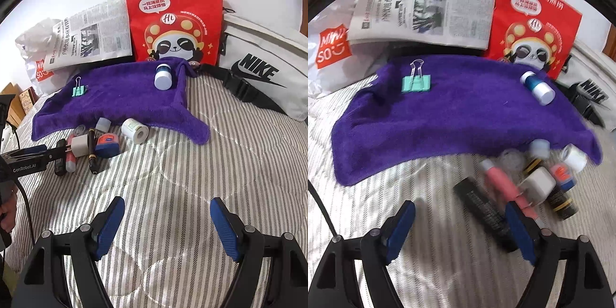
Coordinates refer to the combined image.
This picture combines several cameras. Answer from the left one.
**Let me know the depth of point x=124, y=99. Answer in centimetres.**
About 28.5 cm.

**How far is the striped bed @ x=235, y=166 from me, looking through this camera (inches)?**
About 7.0 in.

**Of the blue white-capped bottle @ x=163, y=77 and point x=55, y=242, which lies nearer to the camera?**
Point x=55, y=242.

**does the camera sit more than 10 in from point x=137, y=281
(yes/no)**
No.

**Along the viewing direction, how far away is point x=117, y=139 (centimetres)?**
About 21.4 cm.

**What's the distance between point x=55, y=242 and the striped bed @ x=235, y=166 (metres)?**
About 0.209 m.

